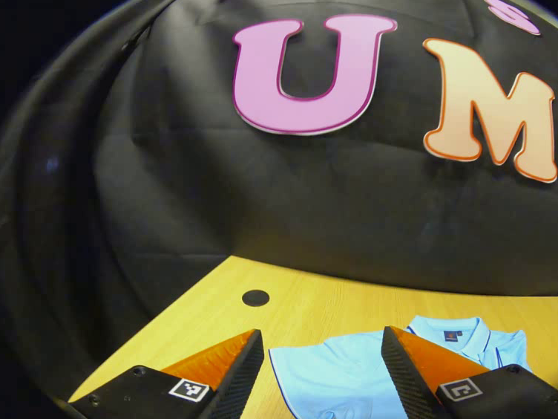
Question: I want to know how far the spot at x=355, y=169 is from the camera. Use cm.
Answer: around 38.2 cm

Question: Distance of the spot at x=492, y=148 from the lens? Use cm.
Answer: around 27.4 cm

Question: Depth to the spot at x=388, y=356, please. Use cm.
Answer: around 10.4 cm

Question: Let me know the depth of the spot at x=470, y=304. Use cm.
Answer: around 33.8 cm

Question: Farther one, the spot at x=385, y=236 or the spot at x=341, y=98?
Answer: the spot at x=385, y=236

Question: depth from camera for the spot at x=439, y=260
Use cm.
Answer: around 37.9 cm

